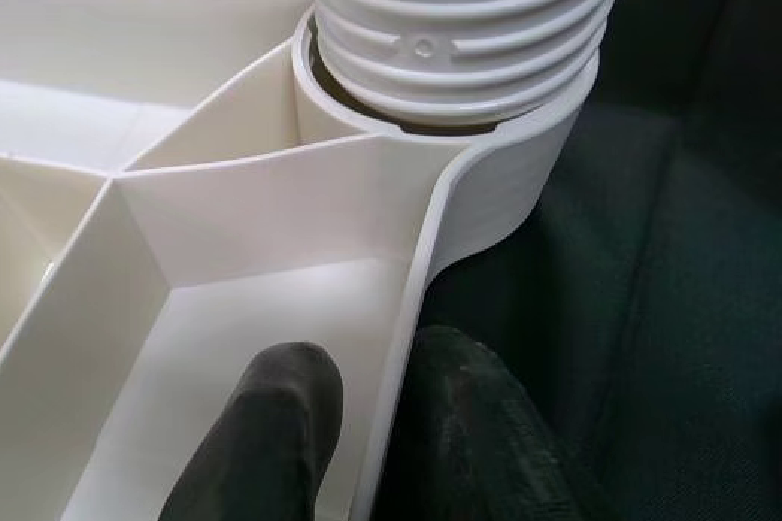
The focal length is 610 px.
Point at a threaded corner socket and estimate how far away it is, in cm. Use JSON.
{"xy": [454, 48], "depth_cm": 9.2}
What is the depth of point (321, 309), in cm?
14.2
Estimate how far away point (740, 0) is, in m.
0.17
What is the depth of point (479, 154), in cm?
10.1
